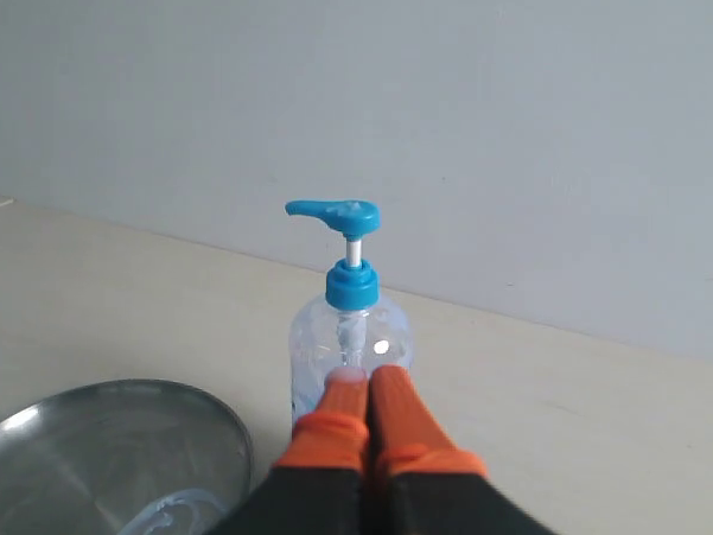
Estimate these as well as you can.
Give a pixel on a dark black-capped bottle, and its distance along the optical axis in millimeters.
I can't answer that: there isn't a dark black-capped bottle in the photo.

If you measured from the camera, how much farther would the surface at x=74, y=5 be than the surface at x=605, y=89?
207mm.

depth of the bottle
359mm.

